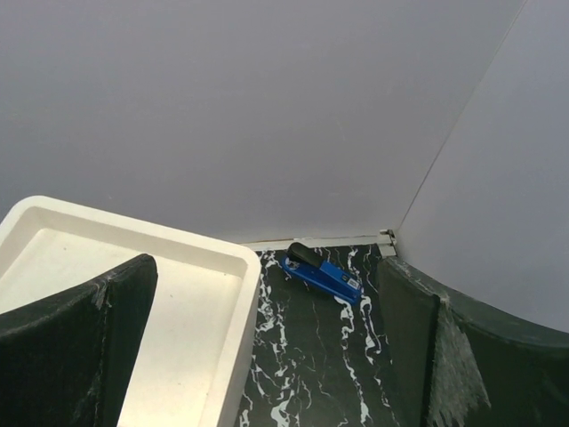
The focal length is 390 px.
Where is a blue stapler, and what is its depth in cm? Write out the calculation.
Position in the image: (302, 262)
Edge pixels: (286, 254), (361, 292)
Size in the image = sqrt((361 - 286)^2 + (292 - 254)^2) = 84 px
Actual size: about 14.8 cm
Depth = focal length * actual size / size in the image = 390 * 14.8 / 84 = 68.7 cm
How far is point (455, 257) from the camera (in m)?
0.618
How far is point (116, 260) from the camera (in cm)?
41.4
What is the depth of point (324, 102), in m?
0.536
